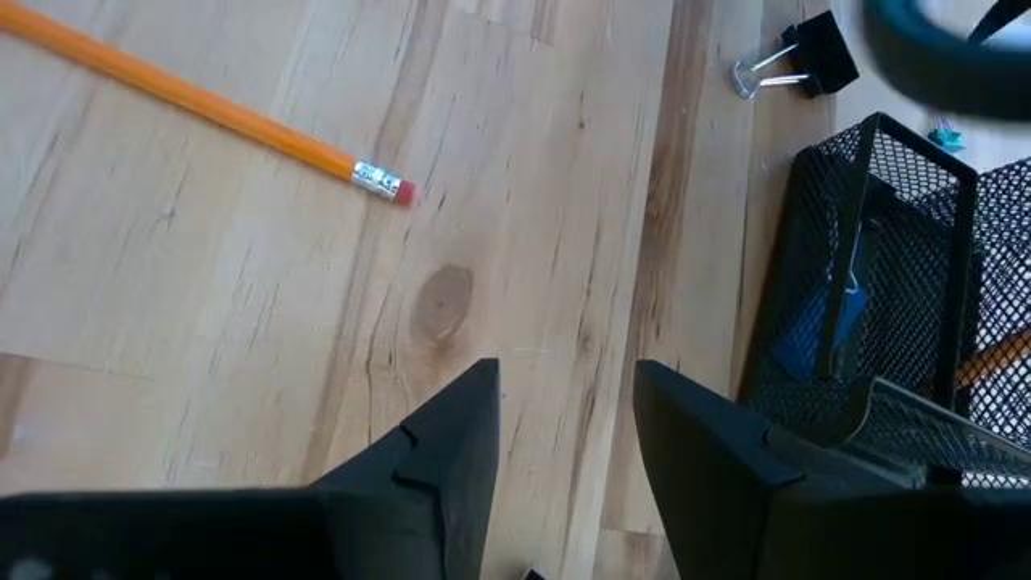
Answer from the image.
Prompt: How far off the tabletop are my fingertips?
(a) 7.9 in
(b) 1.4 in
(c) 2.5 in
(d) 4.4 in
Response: c

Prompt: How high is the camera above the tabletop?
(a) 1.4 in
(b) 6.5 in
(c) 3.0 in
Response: b

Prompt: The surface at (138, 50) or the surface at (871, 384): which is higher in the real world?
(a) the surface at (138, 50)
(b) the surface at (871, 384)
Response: b

